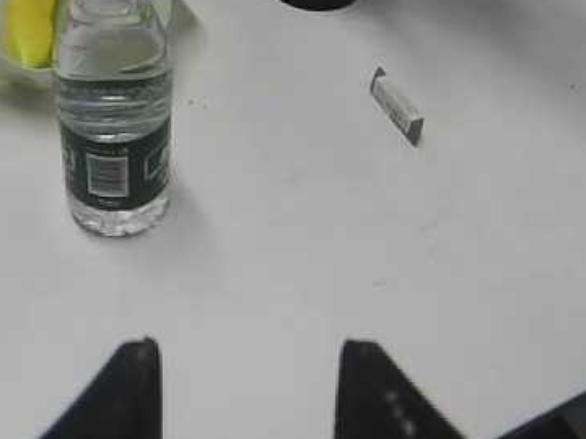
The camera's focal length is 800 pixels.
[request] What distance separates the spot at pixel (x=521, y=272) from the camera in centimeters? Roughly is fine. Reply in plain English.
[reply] 47 centimetres.
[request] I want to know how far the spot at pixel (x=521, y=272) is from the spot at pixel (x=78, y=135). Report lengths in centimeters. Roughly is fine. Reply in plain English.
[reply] approx 26 centimetres
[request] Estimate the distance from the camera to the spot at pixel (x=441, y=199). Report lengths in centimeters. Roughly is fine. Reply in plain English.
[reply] 50 centimetres, roughly.
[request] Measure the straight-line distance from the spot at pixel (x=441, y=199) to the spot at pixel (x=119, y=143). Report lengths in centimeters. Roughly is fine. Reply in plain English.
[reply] Just about 21 centimetres.
